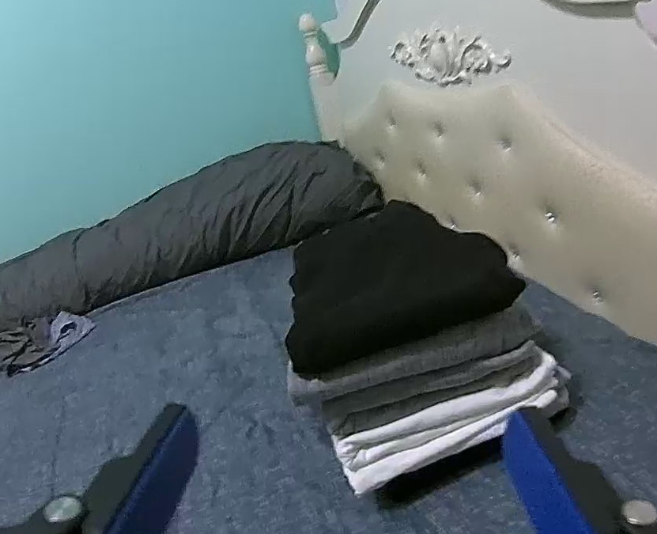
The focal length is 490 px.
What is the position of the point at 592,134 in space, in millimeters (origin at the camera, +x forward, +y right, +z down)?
(542, 334, -172)

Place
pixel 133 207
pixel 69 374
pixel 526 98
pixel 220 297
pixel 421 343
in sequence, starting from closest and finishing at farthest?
pixel 421 343 → pixel 526 98 → pixel 69 374 → pixel 220 297 → pixel 133 207

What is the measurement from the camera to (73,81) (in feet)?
3.804

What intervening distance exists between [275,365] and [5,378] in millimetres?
643

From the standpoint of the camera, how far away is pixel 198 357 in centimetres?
83.6

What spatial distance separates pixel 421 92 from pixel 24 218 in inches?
44.43

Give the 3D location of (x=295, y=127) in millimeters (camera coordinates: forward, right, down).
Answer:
(1412, -100, -413)

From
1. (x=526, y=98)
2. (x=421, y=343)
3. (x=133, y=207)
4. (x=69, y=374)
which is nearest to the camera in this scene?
(x=421, y=343)

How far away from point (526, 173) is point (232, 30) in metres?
0.970

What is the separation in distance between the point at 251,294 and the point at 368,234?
52.1 centimetres

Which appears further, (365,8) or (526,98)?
(365,8)

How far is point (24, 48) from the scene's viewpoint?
1075mm

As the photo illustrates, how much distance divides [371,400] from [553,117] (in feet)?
1.479

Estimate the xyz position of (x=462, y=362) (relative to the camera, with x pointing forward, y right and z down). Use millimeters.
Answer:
(439, 124, 89)

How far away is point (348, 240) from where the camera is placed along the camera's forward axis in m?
0.541

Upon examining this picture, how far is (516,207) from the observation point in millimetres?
727

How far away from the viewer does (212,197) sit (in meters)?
1.140

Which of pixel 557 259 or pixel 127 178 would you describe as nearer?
pixel 557 259

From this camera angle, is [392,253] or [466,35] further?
[466,35]

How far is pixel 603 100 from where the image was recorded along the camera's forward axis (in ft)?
1.648

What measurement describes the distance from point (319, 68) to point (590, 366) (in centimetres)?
109.8

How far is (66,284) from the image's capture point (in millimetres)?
1032

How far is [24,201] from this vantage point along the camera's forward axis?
120.9 cm
